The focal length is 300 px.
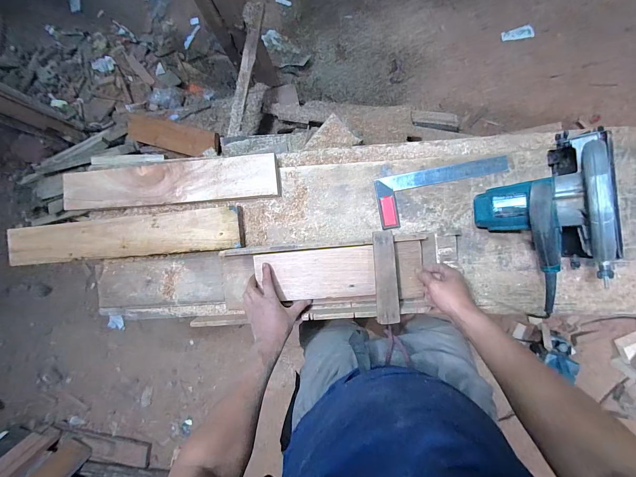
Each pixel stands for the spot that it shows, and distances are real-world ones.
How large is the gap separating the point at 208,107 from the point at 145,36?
37.46 inches

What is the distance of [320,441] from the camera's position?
353mm

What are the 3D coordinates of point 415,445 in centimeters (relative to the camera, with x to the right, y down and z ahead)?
(9.8, 20.7, 30.0)

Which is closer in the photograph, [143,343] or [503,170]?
[503,170]

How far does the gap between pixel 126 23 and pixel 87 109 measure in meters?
0.599

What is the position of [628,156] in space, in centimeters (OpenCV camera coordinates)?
(68.5, -18.1, 65.9)

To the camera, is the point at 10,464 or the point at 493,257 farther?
the point at 10,464

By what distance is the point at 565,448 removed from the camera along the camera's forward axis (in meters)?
0.330

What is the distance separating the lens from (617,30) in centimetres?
148.2

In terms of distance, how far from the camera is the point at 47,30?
179.4 cm

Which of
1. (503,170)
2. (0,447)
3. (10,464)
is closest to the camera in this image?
(503,170)

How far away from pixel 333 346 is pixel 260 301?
0.578ft

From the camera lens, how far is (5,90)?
109.2 centimetres

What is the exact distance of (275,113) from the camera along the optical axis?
3.864 feet

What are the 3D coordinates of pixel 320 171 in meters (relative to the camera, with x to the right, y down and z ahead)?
(0.007, -0.169, 0.753)

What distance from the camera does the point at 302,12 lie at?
63.89 inches

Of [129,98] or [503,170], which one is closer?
[503,170]

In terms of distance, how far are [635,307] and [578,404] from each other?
503 millimetres

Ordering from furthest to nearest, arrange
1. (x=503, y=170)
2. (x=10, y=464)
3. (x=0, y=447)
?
1. (x=0, y=447)
2. (x=10, y=464)
3. (x=503, y=170)

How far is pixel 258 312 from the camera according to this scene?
0.608m

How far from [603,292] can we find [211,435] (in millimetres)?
824

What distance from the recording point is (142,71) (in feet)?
5.001

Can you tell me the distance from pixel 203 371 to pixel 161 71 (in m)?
1.539
